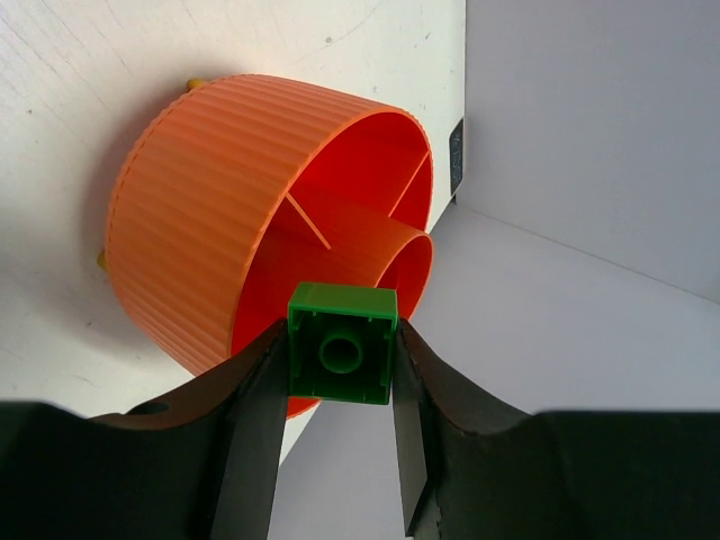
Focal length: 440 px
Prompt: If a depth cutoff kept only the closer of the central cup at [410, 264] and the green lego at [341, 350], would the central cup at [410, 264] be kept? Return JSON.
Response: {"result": "no"}

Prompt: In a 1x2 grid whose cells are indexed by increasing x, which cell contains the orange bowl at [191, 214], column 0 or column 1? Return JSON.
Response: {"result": "column 0"}

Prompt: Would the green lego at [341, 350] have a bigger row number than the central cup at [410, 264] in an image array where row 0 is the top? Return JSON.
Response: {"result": "yes"}

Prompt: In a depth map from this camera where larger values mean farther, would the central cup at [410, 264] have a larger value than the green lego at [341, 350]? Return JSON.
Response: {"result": "yes"}

